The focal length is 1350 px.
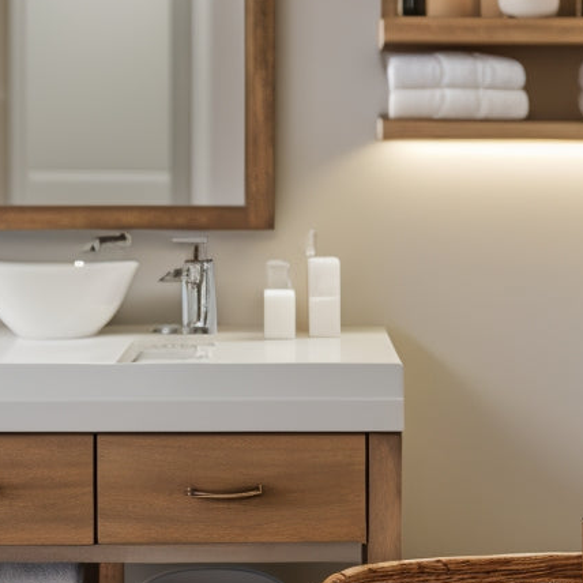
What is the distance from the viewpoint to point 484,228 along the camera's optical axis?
2709 millimetres

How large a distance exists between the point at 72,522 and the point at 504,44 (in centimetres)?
118

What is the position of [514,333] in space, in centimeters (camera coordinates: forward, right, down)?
(271, 45, 8)

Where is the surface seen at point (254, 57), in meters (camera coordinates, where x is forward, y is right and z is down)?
(2.66, -0.07, -0.45)

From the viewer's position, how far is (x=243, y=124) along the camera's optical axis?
2.68 metres

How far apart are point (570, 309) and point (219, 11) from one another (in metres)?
0.91

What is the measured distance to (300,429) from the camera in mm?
2191

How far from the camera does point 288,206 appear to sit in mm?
2714

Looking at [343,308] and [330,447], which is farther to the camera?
[343,308]

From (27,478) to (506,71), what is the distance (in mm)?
1135

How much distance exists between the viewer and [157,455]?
220cm

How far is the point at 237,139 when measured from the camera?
2.68 m

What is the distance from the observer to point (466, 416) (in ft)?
8.91

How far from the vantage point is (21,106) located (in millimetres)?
2662

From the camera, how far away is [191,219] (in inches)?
105

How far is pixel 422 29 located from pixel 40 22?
0.74 m

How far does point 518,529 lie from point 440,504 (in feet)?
0.55

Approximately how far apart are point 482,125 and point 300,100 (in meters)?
0.40

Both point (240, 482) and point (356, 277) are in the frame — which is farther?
point (356, 277)

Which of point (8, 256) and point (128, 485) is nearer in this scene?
point (128, 485)

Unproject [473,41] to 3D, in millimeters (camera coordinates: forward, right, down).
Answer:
(2493, 335, -459)
